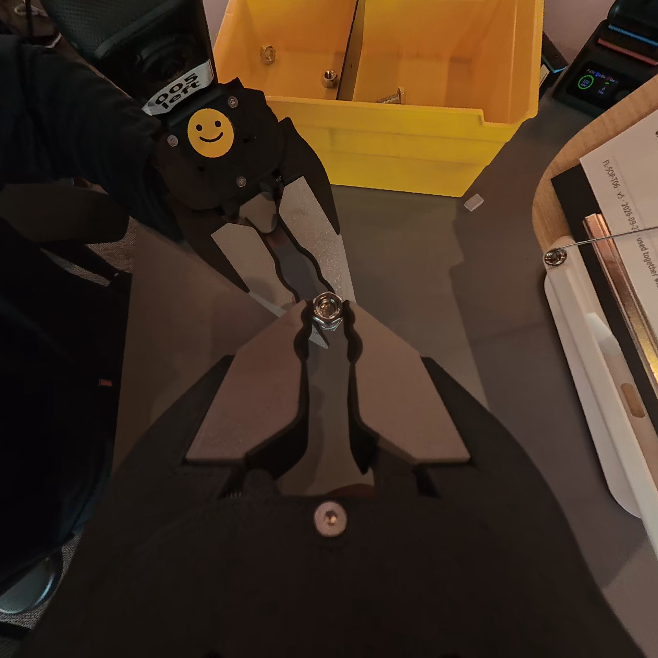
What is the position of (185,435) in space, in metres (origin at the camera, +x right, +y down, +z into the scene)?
(-0.036, 0.026, 0.068)

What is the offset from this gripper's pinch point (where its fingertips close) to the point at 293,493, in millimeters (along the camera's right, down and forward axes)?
(-31, 159, 91)

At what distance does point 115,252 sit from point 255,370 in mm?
1392

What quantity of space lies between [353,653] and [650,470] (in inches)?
8.08

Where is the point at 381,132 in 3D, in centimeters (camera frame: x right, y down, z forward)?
(4.3, -15.9, 22.3)

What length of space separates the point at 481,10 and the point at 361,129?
222 millimetres

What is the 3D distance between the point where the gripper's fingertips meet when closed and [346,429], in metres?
0.146

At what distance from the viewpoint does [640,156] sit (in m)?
0.155

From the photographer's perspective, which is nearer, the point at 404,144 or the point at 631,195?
the point at 631,195

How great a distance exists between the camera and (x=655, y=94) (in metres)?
0.149

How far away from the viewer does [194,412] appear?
0.074 metres

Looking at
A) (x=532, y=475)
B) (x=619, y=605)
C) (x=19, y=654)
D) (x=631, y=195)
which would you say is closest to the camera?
(x=19, y=654)

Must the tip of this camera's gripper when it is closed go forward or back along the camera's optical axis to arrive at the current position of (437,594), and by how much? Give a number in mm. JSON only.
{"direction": "back", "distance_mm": 112}

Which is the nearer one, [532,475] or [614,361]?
[532,475]

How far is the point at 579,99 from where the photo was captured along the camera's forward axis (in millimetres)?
292

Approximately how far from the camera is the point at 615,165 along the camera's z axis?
16.4 cm

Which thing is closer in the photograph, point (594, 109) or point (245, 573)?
point (245, 573)

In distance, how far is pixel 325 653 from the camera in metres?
0.036

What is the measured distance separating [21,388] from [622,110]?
50.1 cm

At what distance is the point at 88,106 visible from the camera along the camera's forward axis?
0.258 metres

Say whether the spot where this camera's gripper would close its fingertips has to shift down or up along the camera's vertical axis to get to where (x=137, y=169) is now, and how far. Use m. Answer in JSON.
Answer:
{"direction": "up", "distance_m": 0.134}

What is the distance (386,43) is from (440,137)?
0.214 meters

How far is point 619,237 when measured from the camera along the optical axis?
16.4cm

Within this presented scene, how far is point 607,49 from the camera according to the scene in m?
0.259

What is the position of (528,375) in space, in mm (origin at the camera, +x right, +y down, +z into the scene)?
(182, 42, 251)

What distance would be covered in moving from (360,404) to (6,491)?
0.361 metres

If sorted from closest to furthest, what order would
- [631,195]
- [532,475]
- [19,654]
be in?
[19,654]
[532,475]
[631,195]
